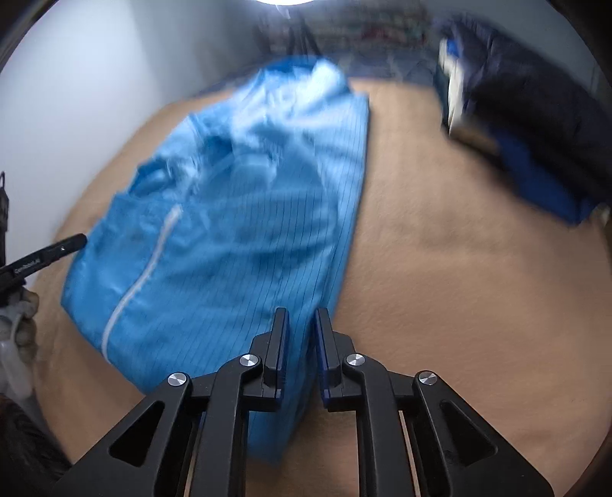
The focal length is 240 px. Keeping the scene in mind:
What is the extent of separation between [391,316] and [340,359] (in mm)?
76

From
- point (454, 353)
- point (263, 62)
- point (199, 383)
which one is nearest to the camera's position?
point (199, 383)

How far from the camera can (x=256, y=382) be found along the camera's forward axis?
71 mm

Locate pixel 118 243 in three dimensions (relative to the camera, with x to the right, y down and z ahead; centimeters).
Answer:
(-21.1, -1.3, 21.4)

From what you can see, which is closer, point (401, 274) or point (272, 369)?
point (272, 369)

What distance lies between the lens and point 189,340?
13.7cm

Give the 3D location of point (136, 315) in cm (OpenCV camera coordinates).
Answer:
(-13.2, 4.9, 15.3)

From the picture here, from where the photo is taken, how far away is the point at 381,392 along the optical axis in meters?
0.061

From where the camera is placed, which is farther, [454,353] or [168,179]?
[168,179]

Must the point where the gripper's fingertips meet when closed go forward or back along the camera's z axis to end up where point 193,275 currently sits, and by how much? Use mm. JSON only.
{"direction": "forward", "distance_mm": 39}

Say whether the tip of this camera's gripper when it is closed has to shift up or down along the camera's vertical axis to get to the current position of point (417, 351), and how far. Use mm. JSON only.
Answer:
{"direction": "down", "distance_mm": 26}

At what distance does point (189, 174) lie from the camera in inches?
9.65

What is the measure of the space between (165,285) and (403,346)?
0.600 ft

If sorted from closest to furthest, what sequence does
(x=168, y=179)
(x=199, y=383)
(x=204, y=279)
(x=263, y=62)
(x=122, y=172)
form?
(x=199, y=383) → (x=204, y=279) → (x=168, y=179) → (x=122, y=172) → (x=263, y=62)

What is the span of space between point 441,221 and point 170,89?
762 millimetres

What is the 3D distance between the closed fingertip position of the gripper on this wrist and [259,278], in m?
0.042

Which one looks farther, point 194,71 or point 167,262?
point 194,71

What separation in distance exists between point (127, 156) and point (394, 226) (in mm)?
574

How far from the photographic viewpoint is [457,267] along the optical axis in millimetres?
153

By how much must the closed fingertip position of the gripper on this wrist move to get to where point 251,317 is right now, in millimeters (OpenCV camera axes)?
(-31, 3, 13)

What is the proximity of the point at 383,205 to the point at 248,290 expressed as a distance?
13.5cm

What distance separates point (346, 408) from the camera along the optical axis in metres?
0.067

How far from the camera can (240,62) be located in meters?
0.717

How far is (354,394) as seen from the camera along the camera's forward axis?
0.218ft

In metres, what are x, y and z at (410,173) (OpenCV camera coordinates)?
(0.116, -0.084, 0.215)

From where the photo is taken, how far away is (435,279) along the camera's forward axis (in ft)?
0.496

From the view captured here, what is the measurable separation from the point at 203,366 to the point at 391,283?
0.137 metres
